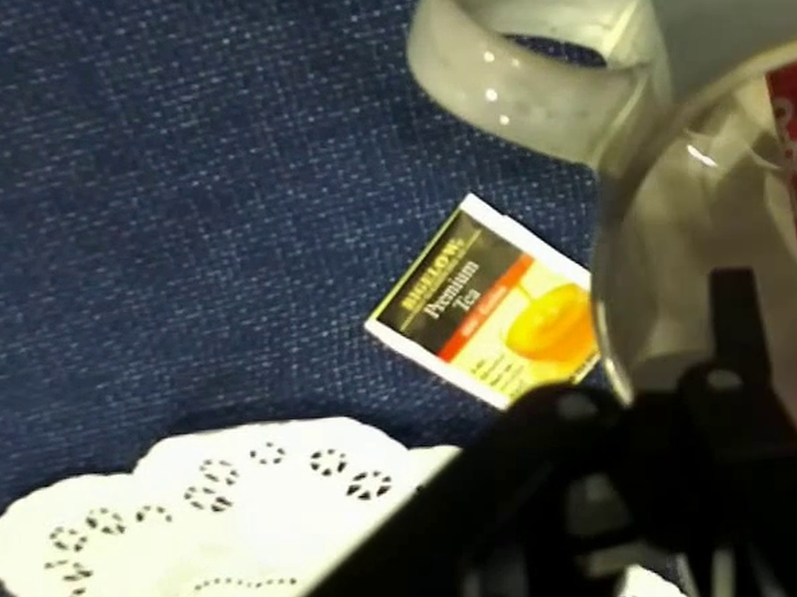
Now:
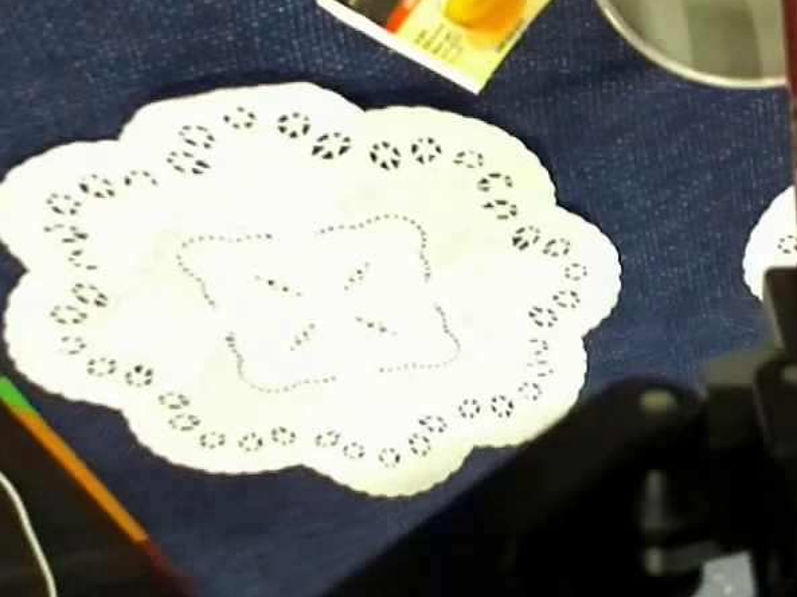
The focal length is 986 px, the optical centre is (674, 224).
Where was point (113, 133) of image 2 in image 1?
[127, 466]
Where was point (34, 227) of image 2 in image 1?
[34, 563]
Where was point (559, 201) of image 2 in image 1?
hidden
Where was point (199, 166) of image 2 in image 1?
[220, 503]
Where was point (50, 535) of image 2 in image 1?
out of view
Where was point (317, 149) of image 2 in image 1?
[353, 489]
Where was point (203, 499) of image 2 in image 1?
out of view
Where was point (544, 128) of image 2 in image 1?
hidden
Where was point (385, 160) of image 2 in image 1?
hidden
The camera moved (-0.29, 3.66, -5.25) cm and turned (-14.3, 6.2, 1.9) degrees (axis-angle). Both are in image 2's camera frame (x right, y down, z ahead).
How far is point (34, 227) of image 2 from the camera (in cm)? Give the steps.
Same point in image 1: (34, 563)
Lens distortion: small
With the camera's turn undone = (34, 563) rotated by (14.3, -6.2, -1.9) degrees = (-78, 343)
Shift in y = 343 - 227 = 116 px
Pixels from centre = 343 - 224 = 119 px
Depth = (focal length × move down - pixels from centre × move ahead) / shift = (986 × 3.66 - 119 × (-5.25)) / 116 = (3608.76 - (-624.75)) / 116 = 4233.51 / 116 = 36.5 cm
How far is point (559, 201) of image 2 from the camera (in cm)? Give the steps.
Same point in image 1: hidden, so can't triangulate
Estimated depth ≈ 40.7 cm
